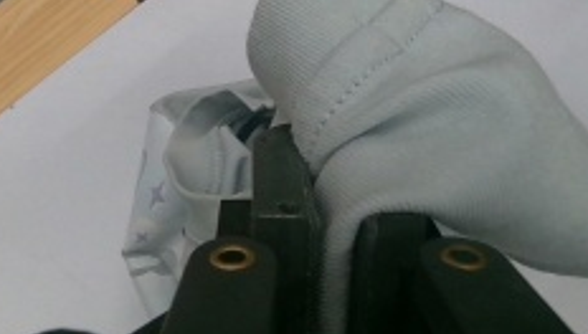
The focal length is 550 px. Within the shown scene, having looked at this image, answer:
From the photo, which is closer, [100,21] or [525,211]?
[525,211]

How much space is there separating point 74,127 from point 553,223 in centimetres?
32.7

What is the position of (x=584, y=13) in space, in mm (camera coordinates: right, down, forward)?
(203, -108, 393)

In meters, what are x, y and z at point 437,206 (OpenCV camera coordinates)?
(0.022, 0.006, 0.087)

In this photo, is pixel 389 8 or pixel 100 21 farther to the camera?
pixel 100 21

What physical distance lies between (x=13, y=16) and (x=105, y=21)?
0.074 meters

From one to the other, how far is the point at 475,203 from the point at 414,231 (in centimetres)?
1.2

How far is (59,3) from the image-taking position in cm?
41.5

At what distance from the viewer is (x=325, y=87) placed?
0.093 metres

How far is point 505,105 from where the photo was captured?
8.8cm

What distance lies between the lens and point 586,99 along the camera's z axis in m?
0.370

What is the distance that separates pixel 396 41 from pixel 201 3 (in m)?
0.326

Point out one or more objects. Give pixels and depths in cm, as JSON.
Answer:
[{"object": "ribbed grey fabric", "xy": [427, 140], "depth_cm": 9.0}]

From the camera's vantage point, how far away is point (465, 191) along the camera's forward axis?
8.7 cm

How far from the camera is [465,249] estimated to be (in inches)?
3.05

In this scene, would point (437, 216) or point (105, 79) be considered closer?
point (437, 216)

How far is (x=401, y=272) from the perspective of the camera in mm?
83

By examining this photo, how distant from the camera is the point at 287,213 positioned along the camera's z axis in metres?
0.080
